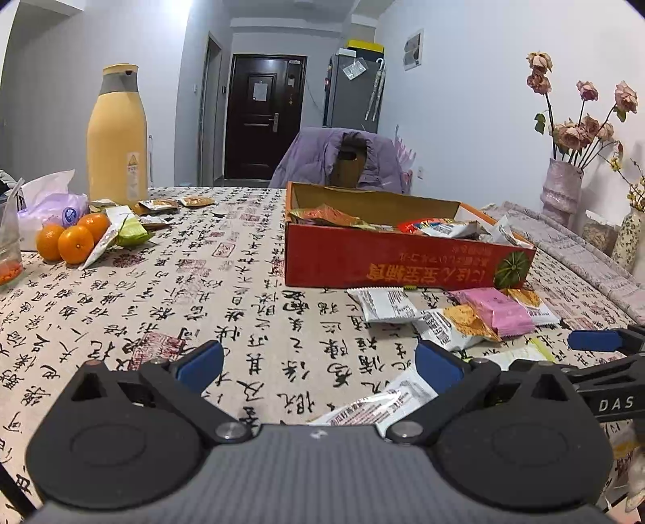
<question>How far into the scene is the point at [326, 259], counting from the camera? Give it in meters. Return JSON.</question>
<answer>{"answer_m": 0.30}</answer>
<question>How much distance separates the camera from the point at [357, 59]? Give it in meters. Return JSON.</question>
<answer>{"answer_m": 2.56}</answer>
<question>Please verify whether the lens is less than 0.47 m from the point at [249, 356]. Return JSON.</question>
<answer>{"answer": true}</answer>
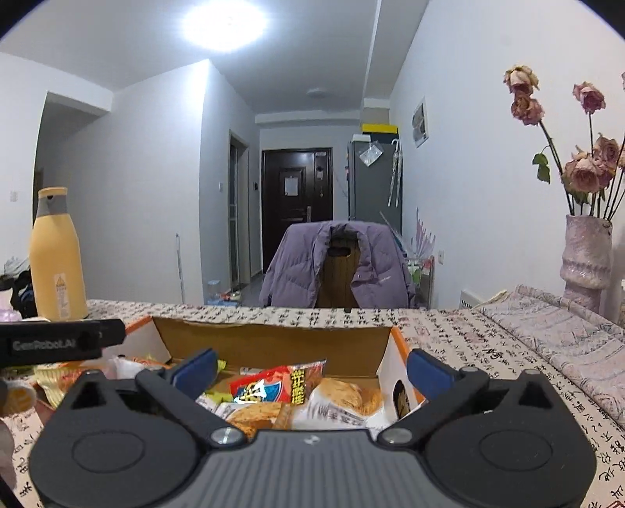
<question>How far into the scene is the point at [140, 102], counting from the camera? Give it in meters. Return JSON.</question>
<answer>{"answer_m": 2.31}</answer>
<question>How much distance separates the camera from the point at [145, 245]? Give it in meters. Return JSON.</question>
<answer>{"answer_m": 2.63}</answer>
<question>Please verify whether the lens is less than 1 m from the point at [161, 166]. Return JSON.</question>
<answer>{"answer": false}</answer>
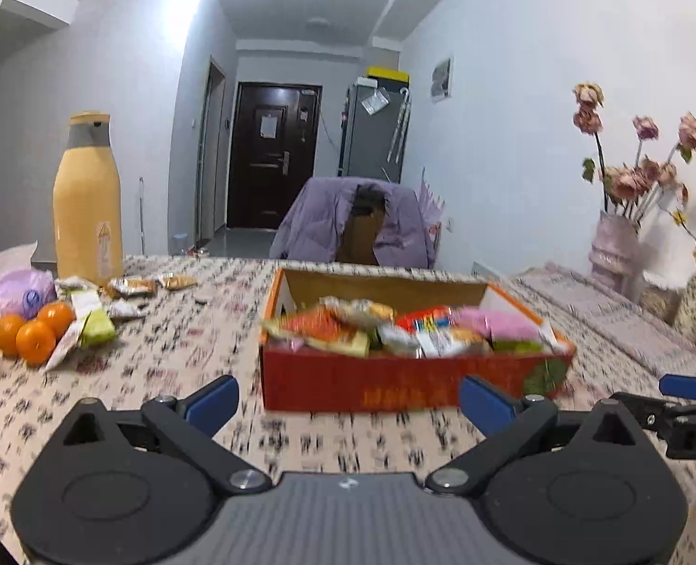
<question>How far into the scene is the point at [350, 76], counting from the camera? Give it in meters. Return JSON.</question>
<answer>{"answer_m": 4.22}</answer>
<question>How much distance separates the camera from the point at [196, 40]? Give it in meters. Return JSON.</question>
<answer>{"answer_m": 2.26}</answer>
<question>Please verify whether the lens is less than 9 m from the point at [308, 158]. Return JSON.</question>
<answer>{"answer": true}</answer>
